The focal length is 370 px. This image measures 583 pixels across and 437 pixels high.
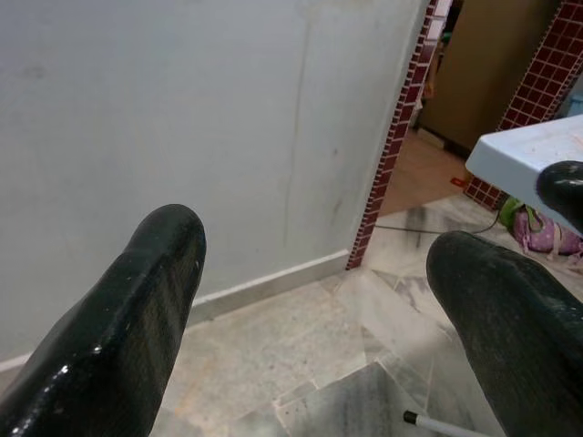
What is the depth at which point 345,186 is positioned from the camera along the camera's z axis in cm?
107.7

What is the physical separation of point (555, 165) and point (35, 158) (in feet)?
2.327

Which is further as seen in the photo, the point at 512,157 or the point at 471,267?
the point at 512,157

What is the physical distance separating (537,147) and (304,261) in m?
0.784

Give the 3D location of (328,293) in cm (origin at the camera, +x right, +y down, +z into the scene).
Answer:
(11.3, 24.9, 120.1)

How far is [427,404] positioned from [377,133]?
743mm

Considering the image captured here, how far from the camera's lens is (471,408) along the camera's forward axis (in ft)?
3.200

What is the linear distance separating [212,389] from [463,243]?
3.056ft

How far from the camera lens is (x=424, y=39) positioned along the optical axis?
2.965 feet

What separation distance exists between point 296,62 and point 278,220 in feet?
1.343

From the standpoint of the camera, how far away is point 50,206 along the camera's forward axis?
2.160 feet

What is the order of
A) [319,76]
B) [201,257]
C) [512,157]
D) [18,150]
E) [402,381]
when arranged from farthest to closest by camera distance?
1. [402,381]
2. [319,76]
3. [18,150]
4. [512,157]
5. [201,257]

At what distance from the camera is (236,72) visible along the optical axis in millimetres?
713

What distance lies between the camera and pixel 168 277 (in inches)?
2.93

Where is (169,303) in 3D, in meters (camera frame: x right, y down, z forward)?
(-0.025, 0.018, 0.075)

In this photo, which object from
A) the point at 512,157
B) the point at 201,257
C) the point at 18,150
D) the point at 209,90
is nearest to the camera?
the point at 201,257

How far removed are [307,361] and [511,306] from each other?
3.264ft

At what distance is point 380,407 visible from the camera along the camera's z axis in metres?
0.929

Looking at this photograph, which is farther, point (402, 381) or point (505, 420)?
point (402, 381)

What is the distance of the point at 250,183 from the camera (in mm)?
880

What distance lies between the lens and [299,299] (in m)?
1.160

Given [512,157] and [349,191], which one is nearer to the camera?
[512,157]

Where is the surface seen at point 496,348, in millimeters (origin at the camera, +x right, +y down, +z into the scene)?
(41, 26, 74)
